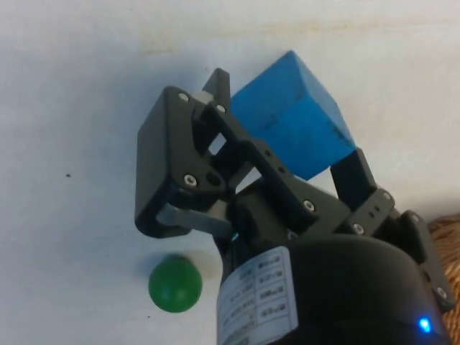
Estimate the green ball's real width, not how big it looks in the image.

~1.7 inches.

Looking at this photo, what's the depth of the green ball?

~13.4 inches.

